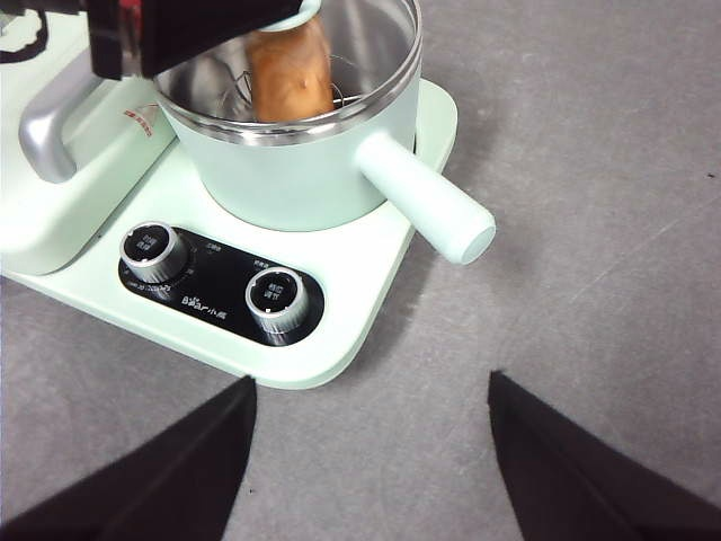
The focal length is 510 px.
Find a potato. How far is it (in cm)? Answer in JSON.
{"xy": [290, 70], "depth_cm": 28.0}
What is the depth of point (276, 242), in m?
0.324
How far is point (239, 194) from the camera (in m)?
0.304
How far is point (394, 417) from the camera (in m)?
0.321
